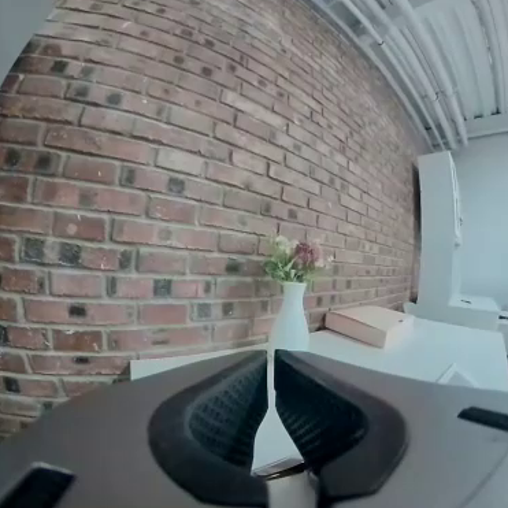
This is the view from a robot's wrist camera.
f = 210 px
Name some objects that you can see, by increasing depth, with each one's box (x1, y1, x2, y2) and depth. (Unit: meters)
1. white vase: [268, 282, 309, 353]; 0.501 m
2. flower bouquet: [264, 237, 326, 283]; 0.514 m

